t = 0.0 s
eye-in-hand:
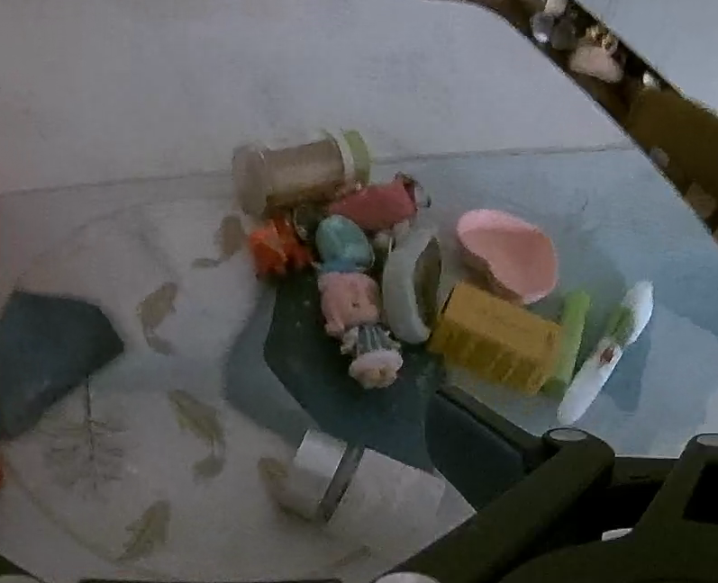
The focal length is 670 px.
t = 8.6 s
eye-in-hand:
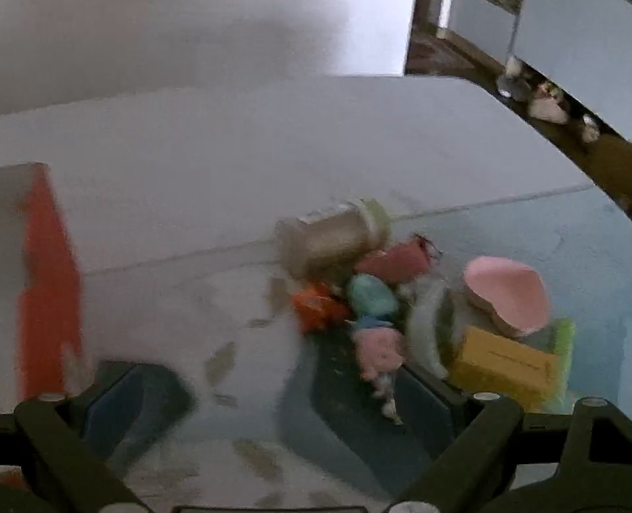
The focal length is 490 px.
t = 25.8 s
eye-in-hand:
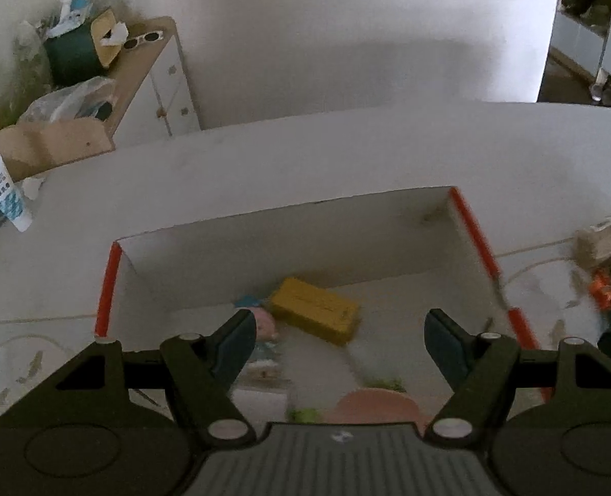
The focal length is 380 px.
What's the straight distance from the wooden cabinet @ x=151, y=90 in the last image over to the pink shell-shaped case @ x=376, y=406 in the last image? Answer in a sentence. The distance separating the wooden cabinet @ x=151, y=90 in the last image and the pink shell-shaped case @ x=376, y=406 in the last image is roughly 0.791 metres.
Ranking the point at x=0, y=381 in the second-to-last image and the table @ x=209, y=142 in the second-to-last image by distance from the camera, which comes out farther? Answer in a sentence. Looking at the point at x=0, y=381 in the second-to-last image and the table @ x=209, y=142 in the second-to-last image, the one further back is the table @ x=209, y=142 in the second-to-last image.
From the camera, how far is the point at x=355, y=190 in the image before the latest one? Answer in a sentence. The point at x=355, y=190 in the image before the latest one is at a depth of 0.461 metres.
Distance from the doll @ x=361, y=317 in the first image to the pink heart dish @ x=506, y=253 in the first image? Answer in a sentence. The distance from the pink heart dish @ x=506, y=253 in the first image to the doll @ x=361, y=317 in the first image is 0.120 metres.
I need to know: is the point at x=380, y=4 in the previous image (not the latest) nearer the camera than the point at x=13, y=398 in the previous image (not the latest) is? no
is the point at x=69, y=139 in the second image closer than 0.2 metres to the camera no
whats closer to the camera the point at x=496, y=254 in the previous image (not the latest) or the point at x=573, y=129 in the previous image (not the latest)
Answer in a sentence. Between the point at x=496, y=254 in the previous image (not the latest) and the point at x=573, y=129 in the previous image (not the latest), the one more in the foreground is the point at x=496, y=254 in the previous image (not the latest).
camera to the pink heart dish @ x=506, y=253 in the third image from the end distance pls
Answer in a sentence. From the lens, the pink heart dish @ x=506, y=253 in the third image from the end is about 0.419 metres away.
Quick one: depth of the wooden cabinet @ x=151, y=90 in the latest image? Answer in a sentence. Looking through the camera, the wooden cabinet @ x=151, y=90 in the latest image is about 0.759 metres away.
